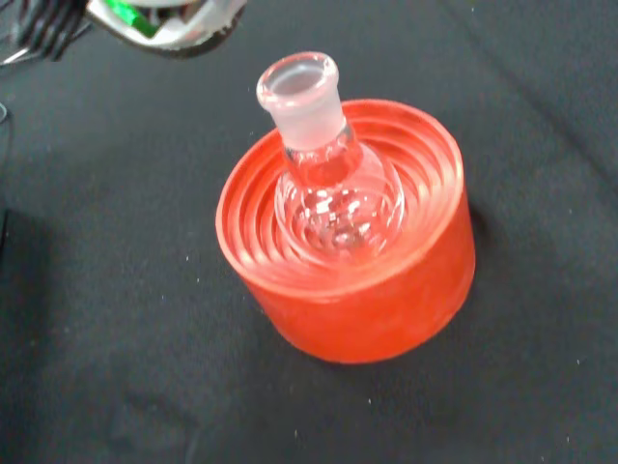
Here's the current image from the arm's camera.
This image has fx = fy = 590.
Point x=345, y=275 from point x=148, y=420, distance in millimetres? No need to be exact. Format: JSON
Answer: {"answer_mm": 104}
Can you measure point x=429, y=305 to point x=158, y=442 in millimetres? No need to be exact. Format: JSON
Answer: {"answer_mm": 118}
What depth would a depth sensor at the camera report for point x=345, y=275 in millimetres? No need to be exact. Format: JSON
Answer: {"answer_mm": 208}
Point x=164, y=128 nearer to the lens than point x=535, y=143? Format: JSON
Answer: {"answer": false}
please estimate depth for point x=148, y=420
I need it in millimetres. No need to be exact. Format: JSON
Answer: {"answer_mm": 241}
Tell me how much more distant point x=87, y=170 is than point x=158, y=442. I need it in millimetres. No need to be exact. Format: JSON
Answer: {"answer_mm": 124}
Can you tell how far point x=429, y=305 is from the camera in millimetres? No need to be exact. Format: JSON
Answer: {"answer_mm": 212}
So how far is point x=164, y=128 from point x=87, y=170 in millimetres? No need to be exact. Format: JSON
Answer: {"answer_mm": 53}
